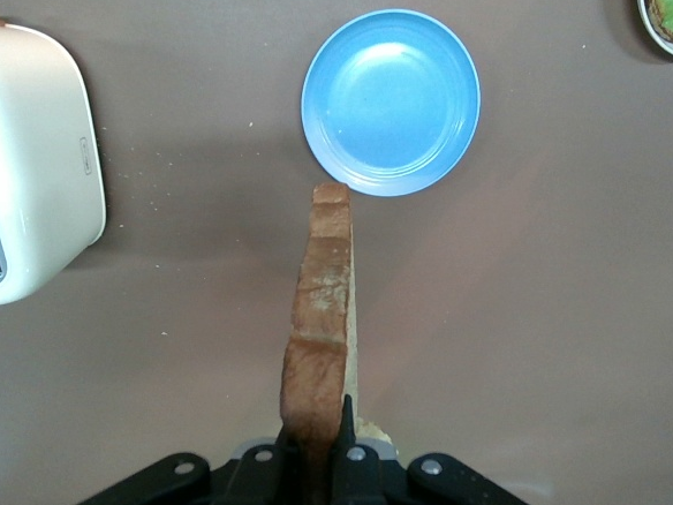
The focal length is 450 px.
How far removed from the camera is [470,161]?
1.783 ft

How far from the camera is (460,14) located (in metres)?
0.474

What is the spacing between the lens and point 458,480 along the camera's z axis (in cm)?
10.4

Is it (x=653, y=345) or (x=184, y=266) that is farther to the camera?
(x=653, y=345)

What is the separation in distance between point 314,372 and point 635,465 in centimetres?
96.8

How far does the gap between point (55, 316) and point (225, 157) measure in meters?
0.306

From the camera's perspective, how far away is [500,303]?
636 mm

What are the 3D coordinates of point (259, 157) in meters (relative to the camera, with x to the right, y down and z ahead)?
(-0.088, -0.110, 0.518)

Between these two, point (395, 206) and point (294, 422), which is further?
point (395, 206)

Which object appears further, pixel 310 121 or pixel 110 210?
pixel 110 210

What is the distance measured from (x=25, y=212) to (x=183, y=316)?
0.262 meters

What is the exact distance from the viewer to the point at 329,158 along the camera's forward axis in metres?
0.509

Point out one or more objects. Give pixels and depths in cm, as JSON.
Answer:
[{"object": "glossy blue plate", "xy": [390, 103], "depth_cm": 49.9}, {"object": "slice", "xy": [322, 328], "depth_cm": 13.1}]

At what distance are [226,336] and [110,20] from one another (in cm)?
39.1

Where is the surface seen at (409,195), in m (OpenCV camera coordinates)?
(0.091, -0.071, 0.554)

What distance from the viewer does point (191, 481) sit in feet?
0.349

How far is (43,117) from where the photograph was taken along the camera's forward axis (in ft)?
1.252

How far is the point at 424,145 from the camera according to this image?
1.706 feet
